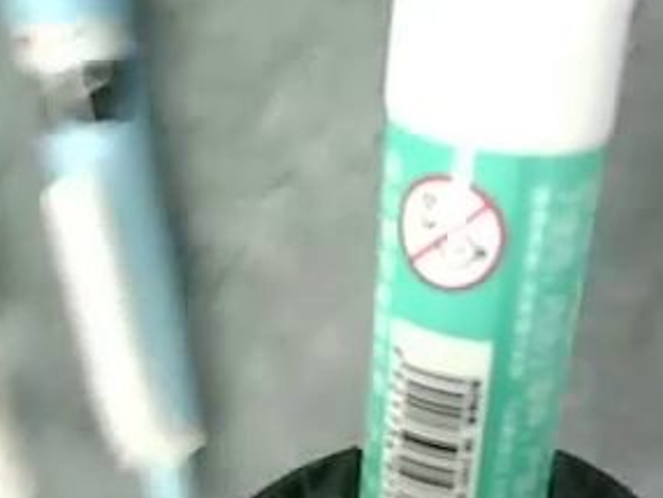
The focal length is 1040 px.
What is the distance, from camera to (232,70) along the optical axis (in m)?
0.145

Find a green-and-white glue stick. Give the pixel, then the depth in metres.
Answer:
(497, 204), 0.095 metres

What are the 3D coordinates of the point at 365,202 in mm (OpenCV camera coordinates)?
(5, -7, 150)

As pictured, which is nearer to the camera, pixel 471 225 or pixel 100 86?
pixel 471 225

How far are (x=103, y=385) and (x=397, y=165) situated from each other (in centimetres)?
7.4

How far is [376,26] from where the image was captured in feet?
0.457

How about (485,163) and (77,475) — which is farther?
(77,475)

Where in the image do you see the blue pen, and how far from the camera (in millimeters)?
(68,112), 142 millimeters

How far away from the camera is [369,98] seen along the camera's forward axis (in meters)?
0.144

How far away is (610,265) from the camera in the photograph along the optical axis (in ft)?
0.480

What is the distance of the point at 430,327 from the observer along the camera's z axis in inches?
4.06

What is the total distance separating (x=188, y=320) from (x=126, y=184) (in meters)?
0.026

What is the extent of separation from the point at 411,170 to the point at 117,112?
0.056m

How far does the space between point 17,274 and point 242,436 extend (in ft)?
0.133

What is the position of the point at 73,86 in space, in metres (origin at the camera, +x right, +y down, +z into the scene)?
(-0.032, -0.020, 0.140)

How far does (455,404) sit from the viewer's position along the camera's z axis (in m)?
0.105

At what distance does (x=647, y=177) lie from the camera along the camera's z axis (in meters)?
0.140

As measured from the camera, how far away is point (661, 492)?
15.9 centimetres

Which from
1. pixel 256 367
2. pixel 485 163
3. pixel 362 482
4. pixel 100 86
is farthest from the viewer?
pixel 256 367
